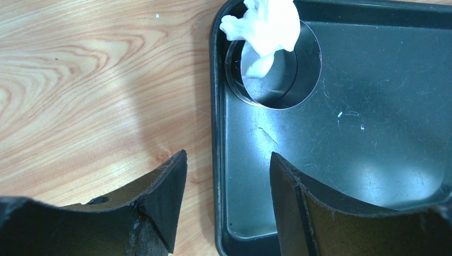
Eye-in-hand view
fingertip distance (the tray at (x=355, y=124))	163 mm
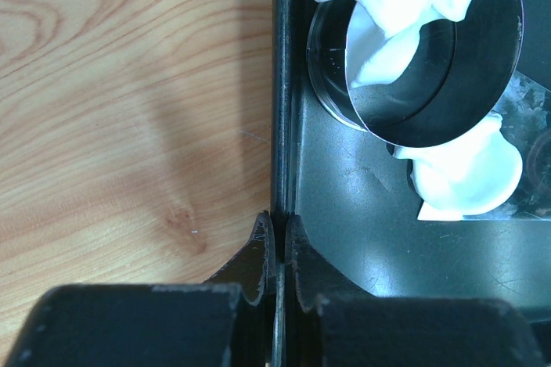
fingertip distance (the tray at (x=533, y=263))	169 mm
